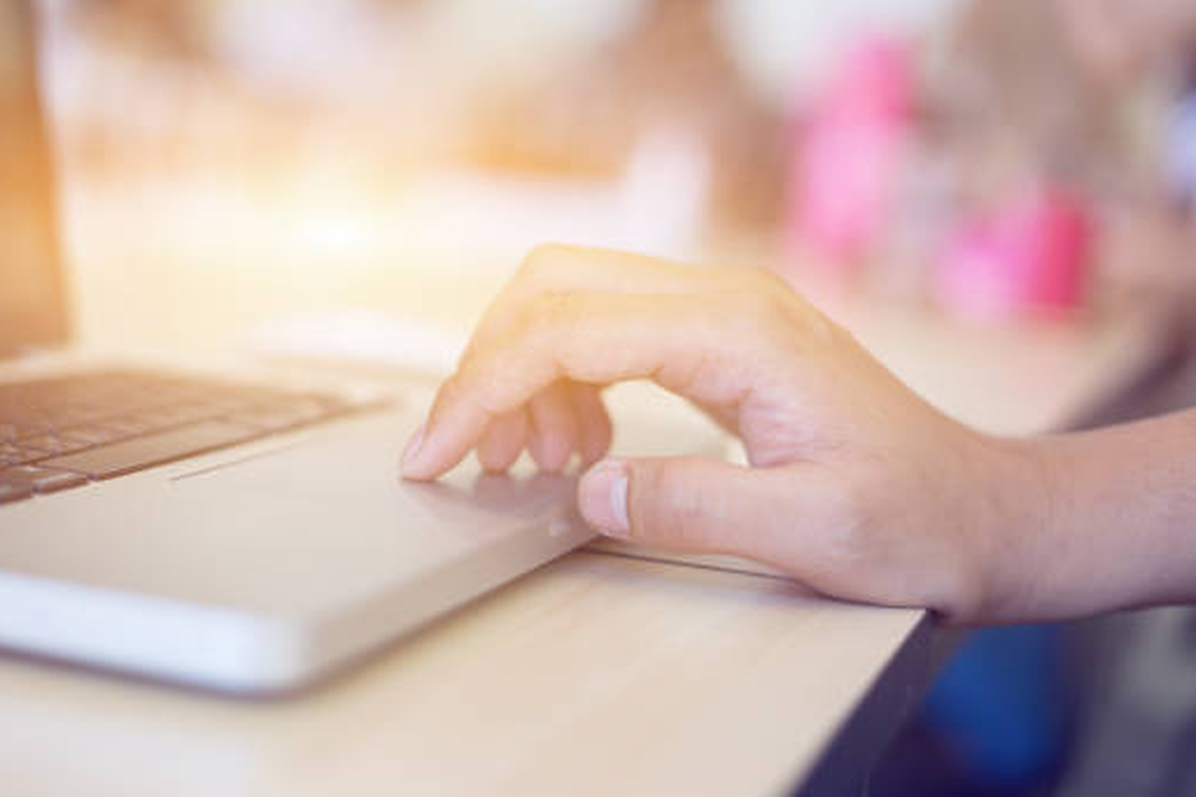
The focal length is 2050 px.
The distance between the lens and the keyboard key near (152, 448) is 57.5 cm.
